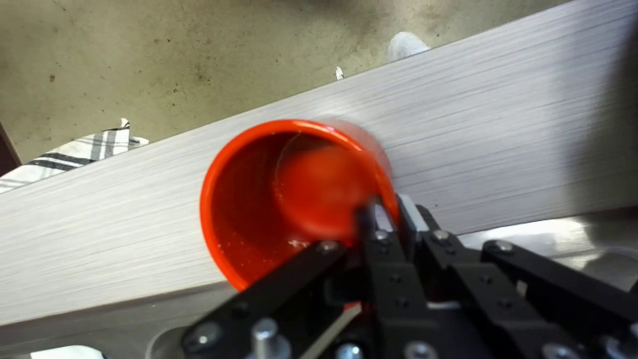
### Could you estimate how far the point at [218, 173] is from the camera? Reply in plain English.
Maybe 16.8 cm.

### Looking at this photo, what's the depth of the point at [529, 62]? Reply in plain English.
About 19.9 cm.

### What's the distance from my viewpoint to the point at [118, 84]? Reply in plain English.
Depth: 127.6 cm.

### Relative to the camera, is the point at [519, 180] nearer than the point at [239, 167]? Return a boolean.
false

### Any idea how far the point at [355, 205] is from the point at [529, 62]? Reply in plain English.
I get 12.4 cm.

### camera to the point at [210, 146] distance pls
Reply in plain English.
Looks like 24.9 cm.

